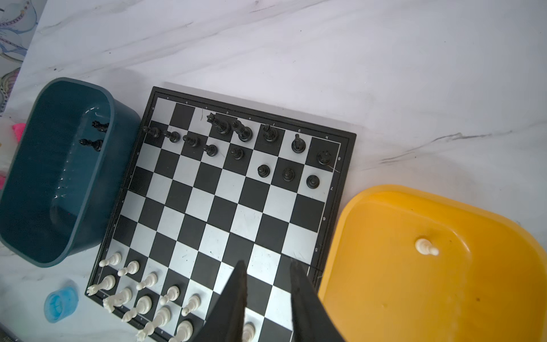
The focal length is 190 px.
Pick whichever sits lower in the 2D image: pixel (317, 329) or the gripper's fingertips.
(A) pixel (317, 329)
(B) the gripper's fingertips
(A) pixel (317, 329)

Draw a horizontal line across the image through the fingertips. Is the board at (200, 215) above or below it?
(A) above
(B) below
(A) above

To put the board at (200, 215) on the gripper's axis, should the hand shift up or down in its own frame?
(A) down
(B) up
(A) down

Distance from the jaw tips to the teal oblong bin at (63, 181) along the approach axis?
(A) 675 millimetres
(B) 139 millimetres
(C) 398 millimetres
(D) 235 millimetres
(D) 235 millimetres

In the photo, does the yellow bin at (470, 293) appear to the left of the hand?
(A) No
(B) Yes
(A) No

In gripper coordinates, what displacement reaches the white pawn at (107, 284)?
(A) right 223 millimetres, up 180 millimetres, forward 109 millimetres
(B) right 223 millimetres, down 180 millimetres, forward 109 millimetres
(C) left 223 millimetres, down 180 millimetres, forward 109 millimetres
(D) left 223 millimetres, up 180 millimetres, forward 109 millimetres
(C) left 223 millimetres, down 180 millimetres, forward 109 millimetres

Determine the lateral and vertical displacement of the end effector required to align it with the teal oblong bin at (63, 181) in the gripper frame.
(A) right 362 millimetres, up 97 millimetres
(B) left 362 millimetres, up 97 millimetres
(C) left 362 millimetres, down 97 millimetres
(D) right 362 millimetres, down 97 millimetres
(C) left 362 millimetres, down 97 millimetres

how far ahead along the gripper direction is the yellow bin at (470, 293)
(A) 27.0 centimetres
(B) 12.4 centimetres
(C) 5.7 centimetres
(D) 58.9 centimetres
(C) 5.7 centimetres

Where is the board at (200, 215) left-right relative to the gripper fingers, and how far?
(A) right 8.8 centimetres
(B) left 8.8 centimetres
(B) left 8.8 centimetres

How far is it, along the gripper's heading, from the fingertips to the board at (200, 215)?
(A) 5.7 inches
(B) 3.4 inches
(A) 5.7 inches

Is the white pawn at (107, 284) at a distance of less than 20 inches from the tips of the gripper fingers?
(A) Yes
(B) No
(A) Yes

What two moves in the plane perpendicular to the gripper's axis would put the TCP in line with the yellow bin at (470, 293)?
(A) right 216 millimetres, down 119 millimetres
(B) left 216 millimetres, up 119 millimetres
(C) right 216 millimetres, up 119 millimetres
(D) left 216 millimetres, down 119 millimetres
(A) right 216 millimetres, down 119 millimetres

